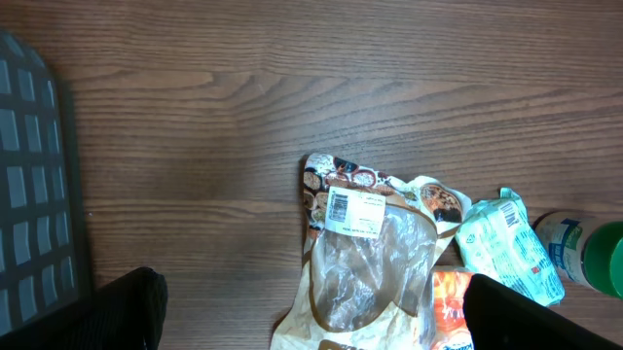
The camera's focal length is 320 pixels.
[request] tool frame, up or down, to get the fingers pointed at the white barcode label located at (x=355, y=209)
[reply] Move the gripper down.
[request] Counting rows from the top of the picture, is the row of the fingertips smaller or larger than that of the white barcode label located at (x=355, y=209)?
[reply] The row number is larger for the fingertips.
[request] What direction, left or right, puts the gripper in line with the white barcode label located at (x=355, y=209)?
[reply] The answer is right.
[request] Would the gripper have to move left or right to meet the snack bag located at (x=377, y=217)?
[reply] Right, no doubt.
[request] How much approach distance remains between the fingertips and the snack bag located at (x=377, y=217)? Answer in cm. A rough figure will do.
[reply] I'd say 16 cm.
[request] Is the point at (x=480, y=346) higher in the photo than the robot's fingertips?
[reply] No.
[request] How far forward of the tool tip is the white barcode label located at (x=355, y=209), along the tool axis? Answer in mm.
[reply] About 159 mm.
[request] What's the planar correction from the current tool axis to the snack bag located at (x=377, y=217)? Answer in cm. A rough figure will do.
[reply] Go 5 cm to the right and 8 cm down.
